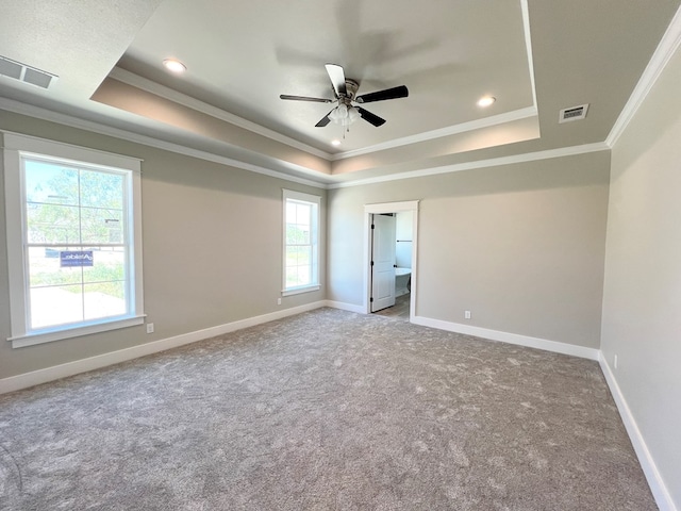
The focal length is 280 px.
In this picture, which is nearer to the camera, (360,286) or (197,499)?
(197,499)

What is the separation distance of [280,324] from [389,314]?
2156 mm

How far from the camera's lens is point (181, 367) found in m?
3.13

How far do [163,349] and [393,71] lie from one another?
4.18 meters

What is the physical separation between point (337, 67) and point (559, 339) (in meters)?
4.16

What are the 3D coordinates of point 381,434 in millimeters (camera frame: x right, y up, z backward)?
(306, -1339, -2070)

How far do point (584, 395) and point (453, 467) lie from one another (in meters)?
1.80

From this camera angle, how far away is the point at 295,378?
291 centimetres

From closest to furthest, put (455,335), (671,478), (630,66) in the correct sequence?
(671,478) → (630,66) → (455,335)

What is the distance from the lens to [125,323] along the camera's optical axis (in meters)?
3.27

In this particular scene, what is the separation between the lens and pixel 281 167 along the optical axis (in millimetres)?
4652

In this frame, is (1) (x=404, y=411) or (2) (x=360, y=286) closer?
(1) (x=404, y=411)

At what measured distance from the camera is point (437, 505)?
4.97ft

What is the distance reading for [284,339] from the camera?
4066 mm

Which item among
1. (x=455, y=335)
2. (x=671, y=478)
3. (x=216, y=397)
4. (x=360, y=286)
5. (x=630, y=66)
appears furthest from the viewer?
(x=360, y=286)

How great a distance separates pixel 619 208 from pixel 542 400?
6.82 ft

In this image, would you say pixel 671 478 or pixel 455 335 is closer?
pixel 671 478

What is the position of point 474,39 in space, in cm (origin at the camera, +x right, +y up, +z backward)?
(104, 167, -215)

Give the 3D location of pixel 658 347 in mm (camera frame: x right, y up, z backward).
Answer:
(1953, -566, -1705)

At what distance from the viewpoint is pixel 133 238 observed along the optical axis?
130 inches

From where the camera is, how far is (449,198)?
4488 mm

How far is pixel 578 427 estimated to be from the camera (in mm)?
2174

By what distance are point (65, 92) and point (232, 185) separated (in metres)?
2.09
